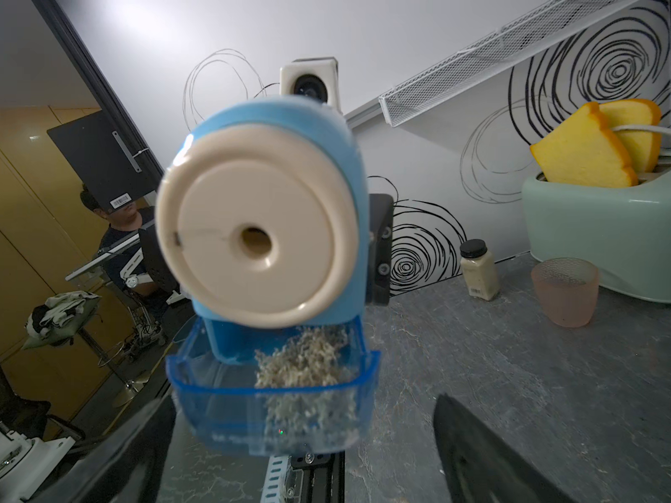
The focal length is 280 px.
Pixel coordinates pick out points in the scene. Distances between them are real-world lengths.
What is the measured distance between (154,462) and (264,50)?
0.656m

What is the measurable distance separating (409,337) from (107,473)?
56.3 centimetres

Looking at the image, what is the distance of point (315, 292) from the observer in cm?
6.9

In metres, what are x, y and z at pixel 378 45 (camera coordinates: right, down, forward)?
(0.079, -0.371, 0.553)

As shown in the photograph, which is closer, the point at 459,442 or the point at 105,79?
the point at 459,442

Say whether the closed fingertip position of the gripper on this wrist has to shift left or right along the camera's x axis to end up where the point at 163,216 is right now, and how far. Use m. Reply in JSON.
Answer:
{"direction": "left", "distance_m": 0.030}

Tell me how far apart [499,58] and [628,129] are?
208 millimetres

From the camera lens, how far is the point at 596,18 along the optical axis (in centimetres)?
49.1

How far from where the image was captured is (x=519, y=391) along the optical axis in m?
0.420

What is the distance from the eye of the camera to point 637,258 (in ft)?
1.399

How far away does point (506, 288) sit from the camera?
583mm

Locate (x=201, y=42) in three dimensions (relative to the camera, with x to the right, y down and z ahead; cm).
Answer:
(-27.8, -40.3, 55.0)

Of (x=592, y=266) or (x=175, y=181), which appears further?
(x=592, y=266)

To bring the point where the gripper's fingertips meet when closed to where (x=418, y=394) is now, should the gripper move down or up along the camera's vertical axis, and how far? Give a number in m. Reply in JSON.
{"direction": "down", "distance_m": 0.163}

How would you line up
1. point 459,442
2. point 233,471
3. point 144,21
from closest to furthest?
point 459,442 < point 233,471 < point 144,21

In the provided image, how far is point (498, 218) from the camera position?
2.260 ft

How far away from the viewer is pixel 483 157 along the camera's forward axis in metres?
0.636

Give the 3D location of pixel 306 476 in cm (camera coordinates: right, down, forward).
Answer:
(-4.5, 31.7, 42.2)

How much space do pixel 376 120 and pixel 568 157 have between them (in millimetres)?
328

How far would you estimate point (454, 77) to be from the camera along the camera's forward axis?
1.716ft

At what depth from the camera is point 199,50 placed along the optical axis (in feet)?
1.825

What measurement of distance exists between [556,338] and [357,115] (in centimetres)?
49.2

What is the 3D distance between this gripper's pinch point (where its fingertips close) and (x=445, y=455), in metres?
0.048

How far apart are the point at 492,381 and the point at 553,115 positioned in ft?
1.624

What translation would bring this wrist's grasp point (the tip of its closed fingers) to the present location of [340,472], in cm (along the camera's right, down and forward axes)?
(1.5, 25.2, 32.3)

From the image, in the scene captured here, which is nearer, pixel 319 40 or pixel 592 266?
pixel 592 266

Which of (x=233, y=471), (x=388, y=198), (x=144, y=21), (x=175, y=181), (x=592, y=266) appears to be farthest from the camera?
(x=144, y=21)
